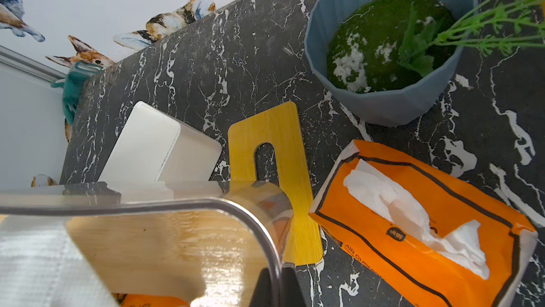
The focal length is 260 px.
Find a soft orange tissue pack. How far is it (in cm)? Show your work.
Position in the image: (438, 194)
Endpoints: (393, 288), (455, 178)
Apparent size = sqrt((455 - 393)**2 + (288 - 178)**2) = 126 px
True size ~ 10.2 cm
Depth = focal length * true size / apparent size = 260 * 10.2 / 126 = 21.0 cm
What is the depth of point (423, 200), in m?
0.204
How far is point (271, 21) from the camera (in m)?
0.457
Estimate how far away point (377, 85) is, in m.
0.256
